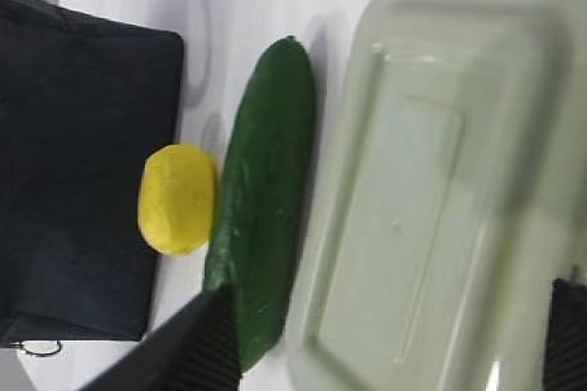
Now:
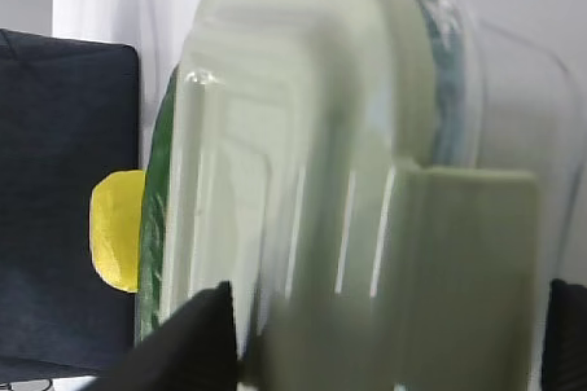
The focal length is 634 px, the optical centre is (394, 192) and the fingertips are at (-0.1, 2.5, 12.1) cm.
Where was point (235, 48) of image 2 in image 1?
[434, 26]
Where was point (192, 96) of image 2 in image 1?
[373, 67]
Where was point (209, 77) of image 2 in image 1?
[396, 52]
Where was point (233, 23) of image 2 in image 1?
[431, 13]
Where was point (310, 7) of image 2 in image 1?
[530, 4]
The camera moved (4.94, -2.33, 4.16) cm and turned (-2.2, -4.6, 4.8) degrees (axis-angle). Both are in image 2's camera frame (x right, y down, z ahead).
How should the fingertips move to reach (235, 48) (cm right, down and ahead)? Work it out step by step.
Same point in image 1: (434, 26)
Lens distortion: small
Corrected for the turn = (434, 26) rotated by (2.2, 4.6, -4.8) degrees = (471, -7)
Shift in x = 471 − 235 = 236 px
Pixels from centre = 471 − 394 = 77 px
Depth = (focal length × move right − pixels from centre × move ahead) / shift = (634 × 4.94 − 77 × 4.16) / 236 = (3131.96 − 320.32) / 236 = 2811.64 / 236 = 11.9 cm
Right of the camera = (x − centre x) × depth / focal length = (235 − 394) × 11.9 / 634 = -3.0 cm
Down from the camera = (y − centre y) × depth / focal length = (48 − 192) × 11.9 / 634 = -2.7 cm
From the fingertips = (right, down, depth) − fingertips = (-3.0, -2.7, 11.9) − (-0.1, 2.5, 12.1) = (-2.9, -5.2, -0.2) cm
Would closing now pinch that exact spot? no
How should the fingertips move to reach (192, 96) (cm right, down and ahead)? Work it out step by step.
Same point in image 1: (373, 67)
Lens distortion: small
Corrected for the turn = (373, 67) rotated by (2.2, 4.6, -4.8) degrees = (412, 42)
Shift in x = 412 − 192 = 220 px
Pixels from centre = 412 − 394 = 18 px
Depth = (focal length × move right − pixels from centre × move ahead) / shift = (634 × 4.94 − 18 × 4.16) / 220 = (3131.96 − 74.88) / 220 = 3057.08 / 220 = 13.9 cm
Right of the camera = (x − centre x) × depth / focal length = (192 − 394) × 13.9 / 634 = -4.4 cm
Down from the camera = (y − centre y) × depth / focal length = (96 − 192) × 13.9 / 634 = -2.1 cm
From the fingertips = (right, down, depth) − fingertips = (-4.4, -2.1, 13.9) − (-0.1, 2.5, 12.1) = (-4.3, -4.6, 1.8) cm
Would closing now pinch that exact spot? no
